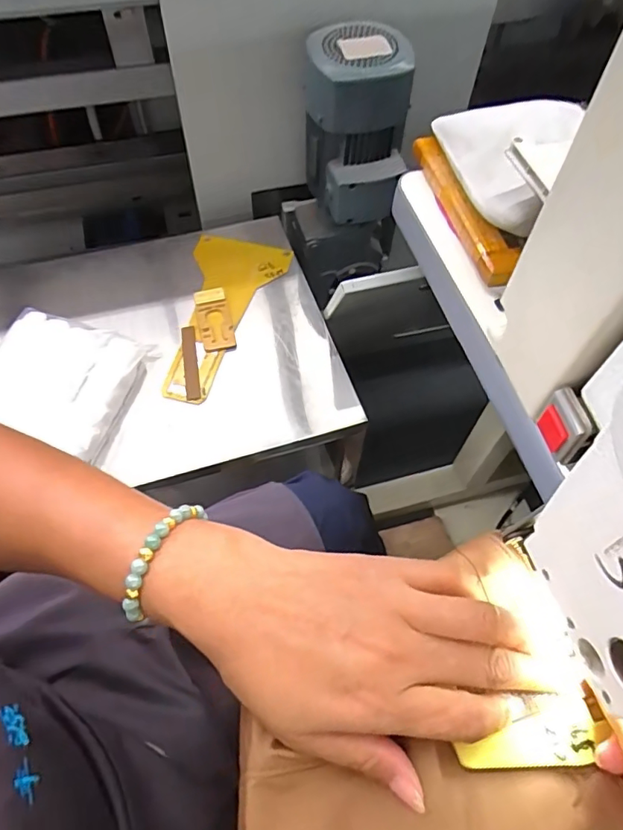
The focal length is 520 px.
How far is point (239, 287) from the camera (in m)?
0.83
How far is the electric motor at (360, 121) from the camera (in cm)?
81.3
